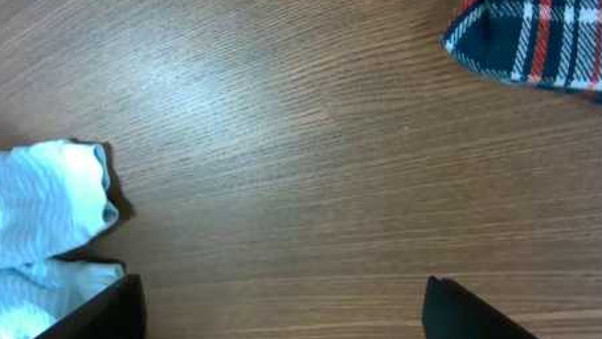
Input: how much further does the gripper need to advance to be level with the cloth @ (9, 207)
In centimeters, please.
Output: 20.8 centimeters
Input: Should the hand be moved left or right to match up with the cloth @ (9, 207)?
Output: left
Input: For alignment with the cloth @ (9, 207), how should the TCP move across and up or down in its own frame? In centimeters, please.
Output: left: 22.5 centimeters, down: 11.6 centimeters
